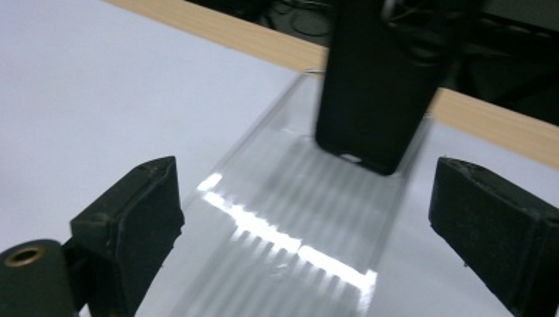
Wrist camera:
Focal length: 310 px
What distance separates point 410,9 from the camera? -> 168.5 centimetres
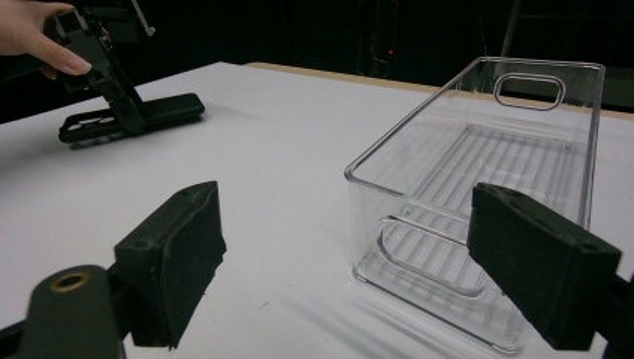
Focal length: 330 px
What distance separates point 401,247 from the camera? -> 21.2 centimetres
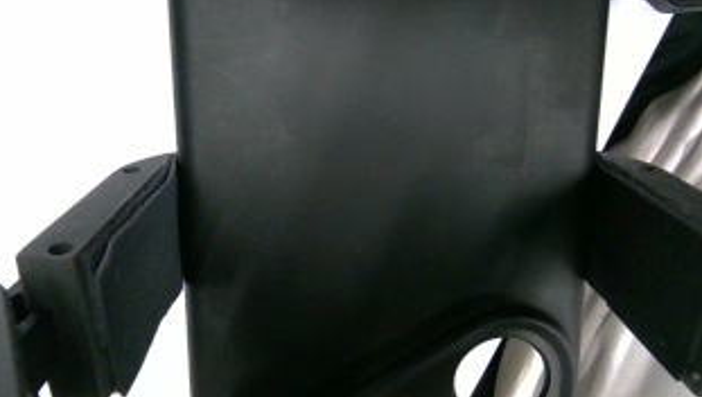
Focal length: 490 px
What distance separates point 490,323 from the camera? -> 8.7 centimetres
